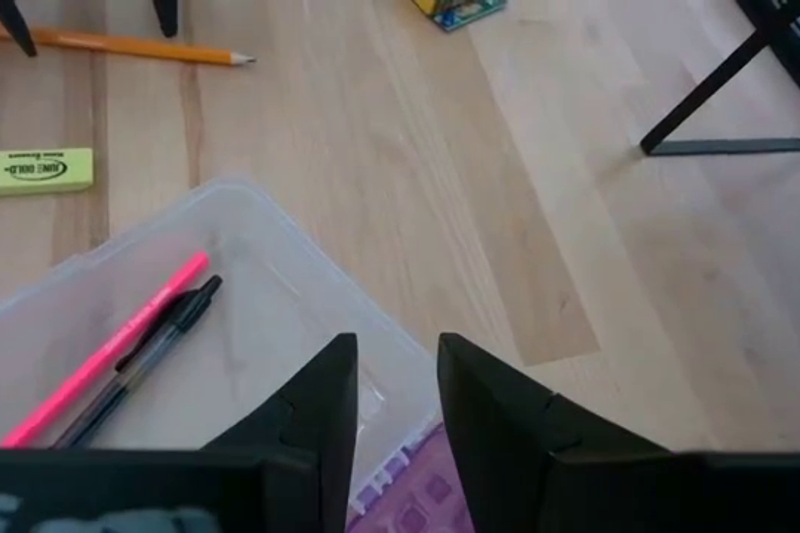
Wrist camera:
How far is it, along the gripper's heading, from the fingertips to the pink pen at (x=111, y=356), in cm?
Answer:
approx. 7.1 cm
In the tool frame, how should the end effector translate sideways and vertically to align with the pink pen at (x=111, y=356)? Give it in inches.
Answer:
4.2 in to the left and 1.8 in down
